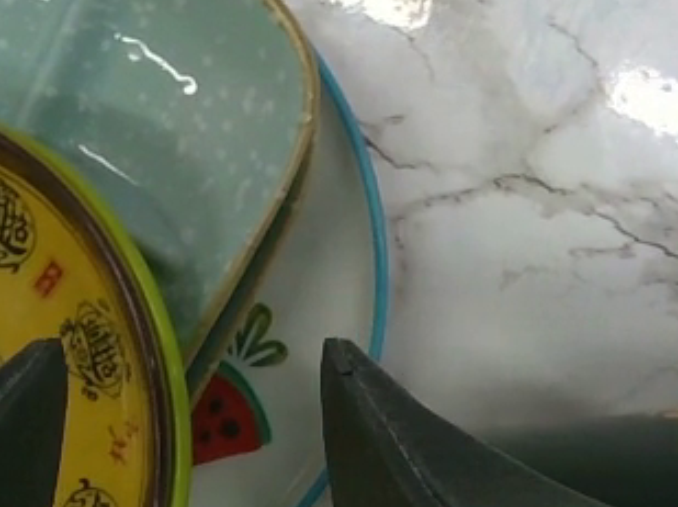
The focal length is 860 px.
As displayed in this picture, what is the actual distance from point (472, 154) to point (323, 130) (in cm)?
4.6

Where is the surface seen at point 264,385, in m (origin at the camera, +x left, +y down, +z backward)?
(0.021, 0.037, -0.241)

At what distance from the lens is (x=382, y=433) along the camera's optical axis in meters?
0.10

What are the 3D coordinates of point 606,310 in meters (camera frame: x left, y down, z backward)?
(-0.071, 0.015, -0.241)

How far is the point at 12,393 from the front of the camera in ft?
0.35

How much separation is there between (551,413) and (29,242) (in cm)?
14.8

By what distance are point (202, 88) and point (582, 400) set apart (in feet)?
0.44

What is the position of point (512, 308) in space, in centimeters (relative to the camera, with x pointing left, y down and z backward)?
(-4.7, 1.5, -24.5)

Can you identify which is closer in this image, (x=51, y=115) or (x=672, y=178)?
(x=51, y=115)

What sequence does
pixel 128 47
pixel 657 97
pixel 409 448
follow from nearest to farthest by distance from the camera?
pixel 409 448
pixel 128 47
pixel 657 97

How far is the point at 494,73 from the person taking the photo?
23.9 centimetres

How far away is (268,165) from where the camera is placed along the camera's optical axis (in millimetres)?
193

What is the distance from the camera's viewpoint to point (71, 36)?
0.21m

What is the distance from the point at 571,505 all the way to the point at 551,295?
16.8 centimetres

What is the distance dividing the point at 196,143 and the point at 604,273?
11.5 cm

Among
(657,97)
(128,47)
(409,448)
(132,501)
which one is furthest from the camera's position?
(657,97)

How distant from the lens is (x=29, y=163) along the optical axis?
18.3 centimetres

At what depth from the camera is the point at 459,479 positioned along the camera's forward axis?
8.6cm

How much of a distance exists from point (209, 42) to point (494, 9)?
0.08m

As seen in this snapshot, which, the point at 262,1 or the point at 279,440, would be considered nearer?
the point at 262,1

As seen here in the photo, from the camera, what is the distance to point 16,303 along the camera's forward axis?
0.651 feet

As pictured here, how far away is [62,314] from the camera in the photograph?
0.639ft

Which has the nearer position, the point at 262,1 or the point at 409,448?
the point at 409,448
